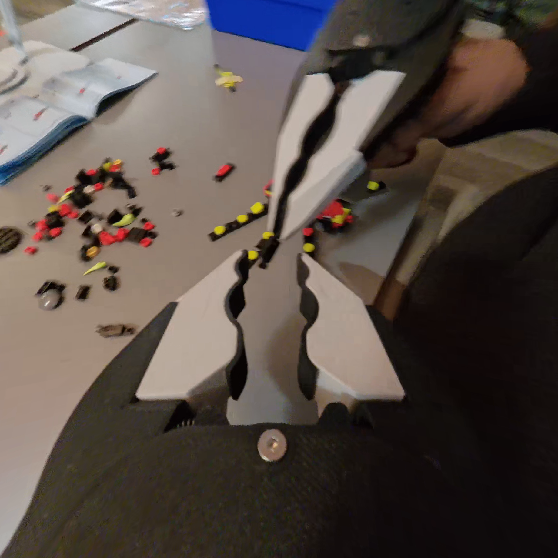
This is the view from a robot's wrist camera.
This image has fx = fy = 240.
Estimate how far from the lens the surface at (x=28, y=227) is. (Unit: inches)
9.4

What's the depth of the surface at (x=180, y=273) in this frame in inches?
8.4

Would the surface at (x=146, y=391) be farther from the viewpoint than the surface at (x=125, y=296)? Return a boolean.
False

